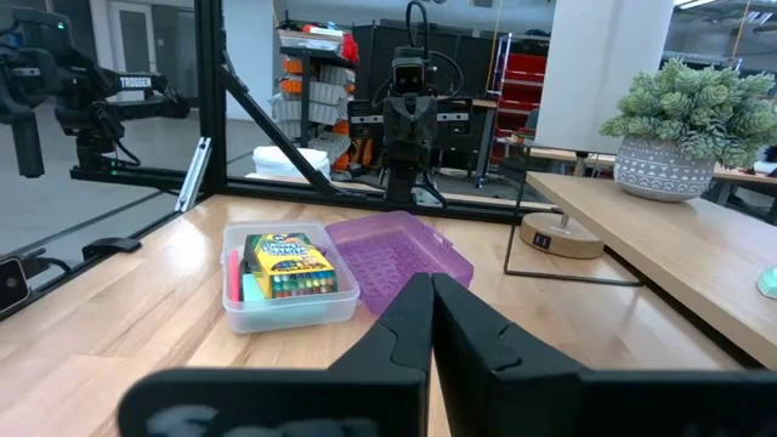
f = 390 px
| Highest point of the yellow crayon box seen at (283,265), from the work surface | 4.8cm |
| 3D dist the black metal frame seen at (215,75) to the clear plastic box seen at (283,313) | 50.1cm |
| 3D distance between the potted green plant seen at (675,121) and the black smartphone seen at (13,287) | 63.9cm |
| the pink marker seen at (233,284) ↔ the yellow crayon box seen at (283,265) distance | 5.6cm |
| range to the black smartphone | 35.7cm |
